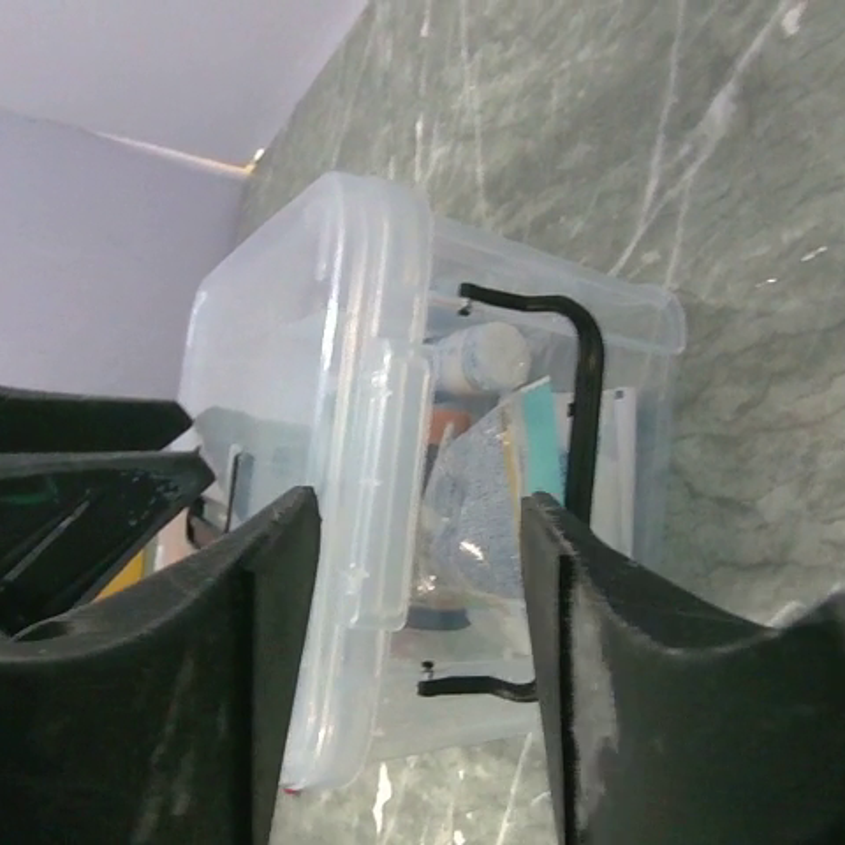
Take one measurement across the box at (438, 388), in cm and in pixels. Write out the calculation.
True span ≈ 15.9 cm
Endpoints: (382, 182), (532, 727)
Span in pixels = √((532 − 382)² + (727 − 182)²) = 565 px
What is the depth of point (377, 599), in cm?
16.4
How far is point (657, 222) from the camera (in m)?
0.263
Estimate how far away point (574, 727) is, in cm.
8.5
